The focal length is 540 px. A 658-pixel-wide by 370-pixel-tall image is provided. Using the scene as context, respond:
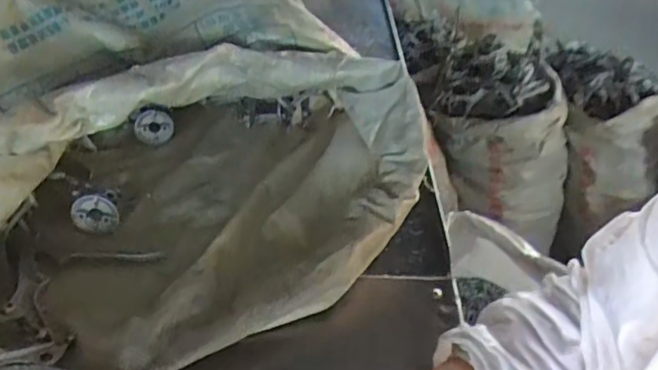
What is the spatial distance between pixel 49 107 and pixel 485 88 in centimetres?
80.7

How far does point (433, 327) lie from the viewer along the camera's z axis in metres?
0.466

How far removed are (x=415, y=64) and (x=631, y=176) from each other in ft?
1.719

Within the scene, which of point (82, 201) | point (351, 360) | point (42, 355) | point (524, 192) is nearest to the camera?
point (42, 355)

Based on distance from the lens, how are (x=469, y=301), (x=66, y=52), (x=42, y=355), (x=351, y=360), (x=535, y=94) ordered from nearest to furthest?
(x=42, y=355) < (x=351, y=360) < (x=66, y=52) < (x=469, y=301) < (x=535, y=94)

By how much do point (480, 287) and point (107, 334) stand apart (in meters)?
0.579

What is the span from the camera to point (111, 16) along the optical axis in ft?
2.034

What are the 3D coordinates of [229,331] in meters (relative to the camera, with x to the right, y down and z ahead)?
(-0.075, 0.111, 0.407)

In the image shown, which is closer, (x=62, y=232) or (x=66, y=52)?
(x=62, y=232)

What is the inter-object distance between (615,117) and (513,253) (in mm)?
511

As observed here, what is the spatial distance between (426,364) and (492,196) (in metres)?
0.751

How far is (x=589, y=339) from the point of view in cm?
28.1

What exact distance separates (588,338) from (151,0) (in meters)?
0.563

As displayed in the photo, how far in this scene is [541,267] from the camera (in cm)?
70.5

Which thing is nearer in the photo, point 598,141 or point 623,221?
point 623,221

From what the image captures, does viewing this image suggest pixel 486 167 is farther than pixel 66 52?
Yes

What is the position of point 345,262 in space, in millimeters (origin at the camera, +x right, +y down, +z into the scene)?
(13, 65, 446)

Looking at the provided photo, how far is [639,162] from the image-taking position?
3.699ft

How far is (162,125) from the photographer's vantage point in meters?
0.647

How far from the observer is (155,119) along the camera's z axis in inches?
25.43

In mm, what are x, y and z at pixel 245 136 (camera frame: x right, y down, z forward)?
(-103, -60, 662)

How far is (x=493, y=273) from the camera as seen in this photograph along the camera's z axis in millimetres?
797

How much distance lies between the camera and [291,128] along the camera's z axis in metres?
0.681
